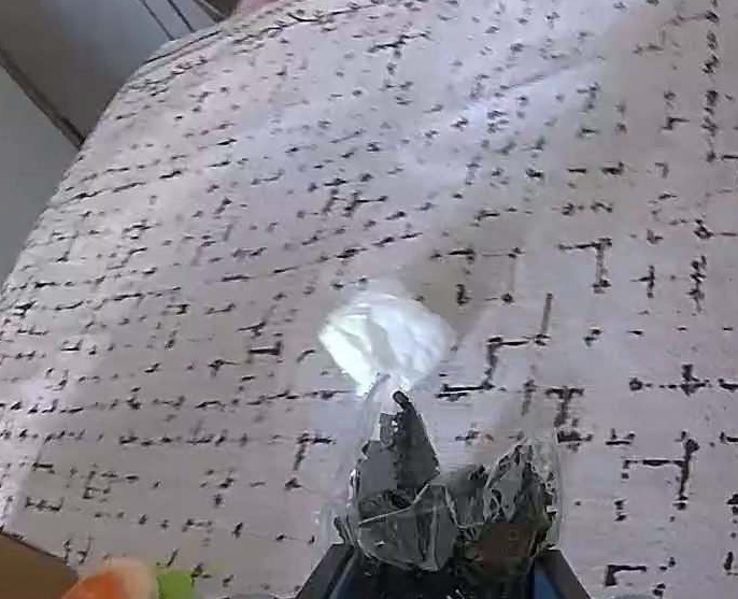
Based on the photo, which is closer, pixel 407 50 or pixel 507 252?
pixel 507 252

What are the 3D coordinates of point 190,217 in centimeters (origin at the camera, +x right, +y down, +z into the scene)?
(-12.1, -5.6, 53.5)

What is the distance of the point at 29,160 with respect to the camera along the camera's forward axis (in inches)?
66.88

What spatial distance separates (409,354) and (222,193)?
270mm

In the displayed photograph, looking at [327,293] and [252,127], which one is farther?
[252,127]

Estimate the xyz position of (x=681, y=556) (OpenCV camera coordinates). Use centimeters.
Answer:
(9.5, 7.8, 22.3)

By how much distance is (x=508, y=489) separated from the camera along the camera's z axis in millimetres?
136

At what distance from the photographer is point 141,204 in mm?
583

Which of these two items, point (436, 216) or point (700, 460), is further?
point (436, 216)

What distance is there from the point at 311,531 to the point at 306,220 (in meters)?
0.206

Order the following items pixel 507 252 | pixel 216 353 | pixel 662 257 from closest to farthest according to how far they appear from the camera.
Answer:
pixel 662 257 → pixel 507 252 → pixel 216 353

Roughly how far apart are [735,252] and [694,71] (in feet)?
0.383

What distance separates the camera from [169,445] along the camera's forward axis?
397mm

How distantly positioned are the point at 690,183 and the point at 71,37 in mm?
1524

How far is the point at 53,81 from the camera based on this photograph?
1664 millimetres

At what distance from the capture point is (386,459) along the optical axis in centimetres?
15.2

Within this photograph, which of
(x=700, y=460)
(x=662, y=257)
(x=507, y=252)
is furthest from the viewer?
(x=507, y=252)

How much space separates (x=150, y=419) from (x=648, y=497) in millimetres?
271

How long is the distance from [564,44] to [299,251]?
0.186 metres

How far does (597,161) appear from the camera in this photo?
343 mm

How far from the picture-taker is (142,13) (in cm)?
143.4

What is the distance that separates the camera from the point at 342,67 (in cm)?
54.6

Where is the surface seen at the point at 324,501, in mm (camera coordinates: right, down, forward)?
(-18, 79, 311)
